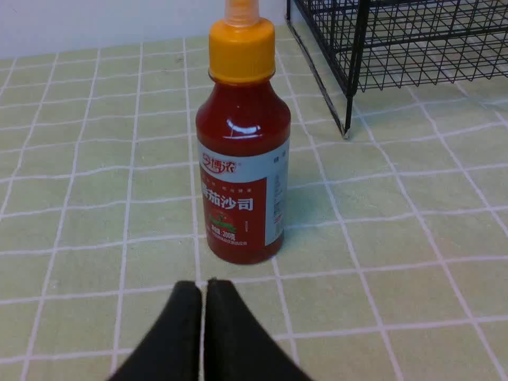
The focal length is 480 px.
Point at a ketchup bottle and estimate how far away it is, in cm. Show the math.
Position in the image: (243, 119)
Edges: (197, 132), (289, 132)
Apparent size = 289 - 197 = 92 px
True size ≈ 4.7 cm
Distance from the camera = focal length * true size / apparent size = 480 * 4.7 / 92 = 24.5 cm
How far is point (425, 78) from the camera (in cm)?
43.4
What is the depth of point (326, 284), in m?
0.28
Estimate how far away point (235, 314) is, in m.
0.10
